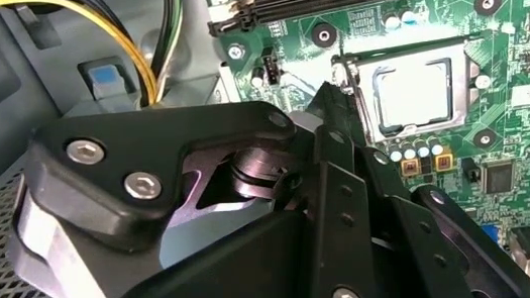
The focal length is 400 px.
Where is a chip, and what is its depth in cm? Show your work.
Position in the image: (498, 174)
Opposite edges: (484, 177), (513, 177)
Apparent size = 513 − 484 = 29 px
Physical size ≈ 1.7 cm
Distance from the camera = focal length × physical size ÷ apparent size = 400 × 1.7 ÷ 29 = 23.4 cm
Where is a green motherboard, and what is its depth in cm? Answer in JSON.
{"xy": [457, 11], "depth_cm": 18.2}
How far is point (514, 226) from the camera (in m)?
0.254
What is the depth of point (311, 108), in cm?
15.4
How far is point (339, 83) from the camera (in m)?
0.201
